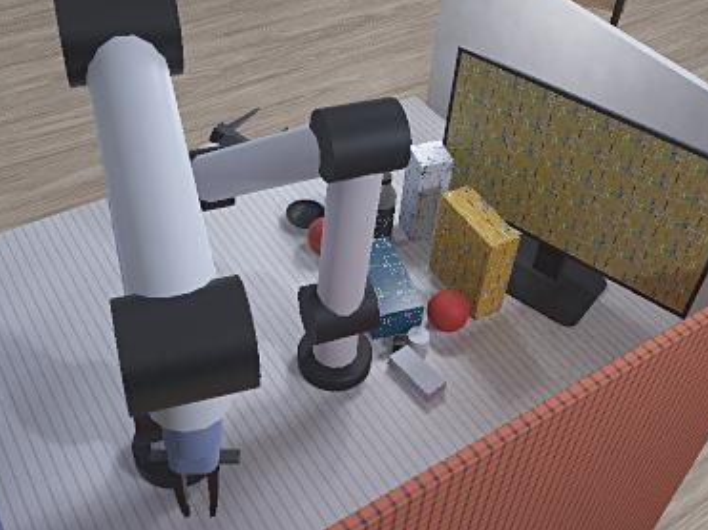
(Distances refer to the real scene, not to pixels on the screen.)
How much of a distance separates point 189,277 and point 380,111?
1.474 feet

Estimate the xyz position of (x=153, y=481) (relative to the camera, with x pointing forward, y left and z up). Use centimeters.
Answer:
(130.2, 30.7, -33.0)

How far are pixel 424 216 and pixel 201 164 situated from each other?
22.30 inches

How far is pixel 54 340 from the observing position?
1497 mm

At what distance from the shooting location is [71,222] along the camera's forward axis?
5.614ft

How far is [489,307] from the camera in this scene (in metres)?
1.59

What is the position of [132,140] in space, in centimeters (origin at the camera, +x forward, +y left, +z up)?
(75.1, 20.2, 11.5)

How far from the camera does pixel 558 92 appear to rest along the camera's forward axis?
140.5cm

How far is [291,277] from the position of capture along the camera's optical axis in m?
1.64

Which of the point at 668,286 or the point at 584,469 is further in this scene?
the point at 668,286

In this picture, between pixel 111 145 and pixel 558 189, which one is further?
pixel 558 189

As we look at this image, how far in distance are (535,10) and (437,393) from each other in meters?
0.83

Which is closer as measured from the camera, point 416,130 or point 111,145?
point 111,145

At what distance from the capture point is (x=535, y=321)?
1.60 metres

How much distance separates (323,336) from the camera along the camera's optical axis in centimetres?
135.4

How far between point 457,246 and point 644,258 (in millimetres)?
333

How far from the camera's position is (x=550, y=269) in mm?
1659
